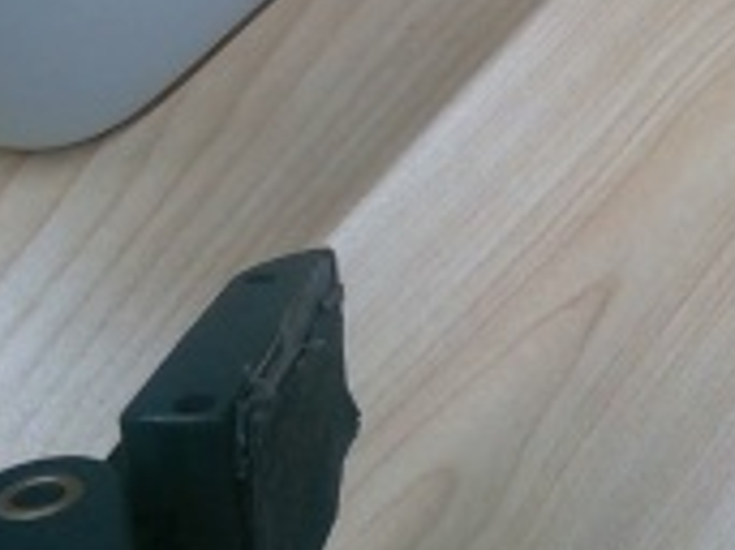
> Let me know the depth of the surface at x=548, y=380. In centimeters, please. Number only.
17.6
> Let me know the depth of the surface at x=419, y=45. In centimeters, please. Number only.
20.5
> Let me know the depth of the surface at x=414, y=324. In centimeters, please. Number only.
18.2
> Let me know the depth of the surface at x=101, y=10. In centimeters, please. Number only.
16.7
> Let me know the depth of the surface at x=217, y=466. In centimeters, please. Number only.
7.7
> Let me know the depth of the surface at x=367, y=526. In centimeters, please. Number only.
16.8
